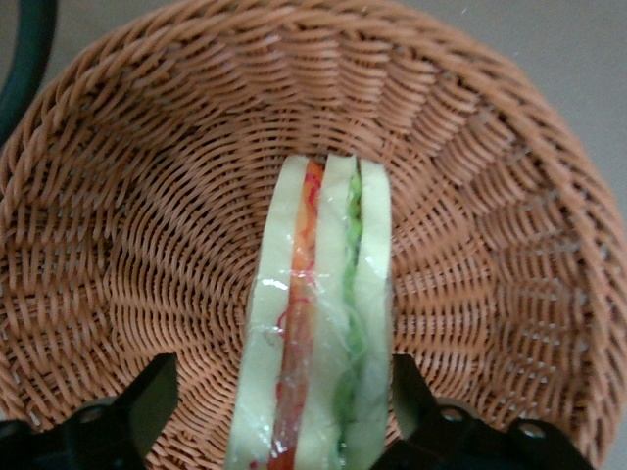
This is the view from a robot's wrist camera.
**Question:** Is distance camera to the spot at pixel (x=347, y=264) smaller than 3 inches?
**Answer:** no

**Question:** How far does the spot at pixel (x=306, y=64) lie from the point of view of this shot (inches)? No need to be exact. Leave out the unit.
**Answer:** 6

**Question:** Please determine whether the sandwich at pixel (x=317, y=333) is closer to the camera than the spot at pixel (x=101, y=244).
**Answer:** yes

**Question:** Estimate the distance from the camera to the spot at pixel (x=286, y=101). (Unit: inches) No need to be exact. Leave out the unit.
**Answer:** 7

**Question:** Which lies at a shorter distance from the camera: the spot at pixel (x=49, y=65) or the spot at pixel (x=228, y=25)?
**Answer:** spot at pixel (x=228, y=25)

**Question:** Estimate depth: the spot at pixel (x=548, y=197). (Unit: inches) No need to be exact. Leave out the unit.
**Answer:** 6

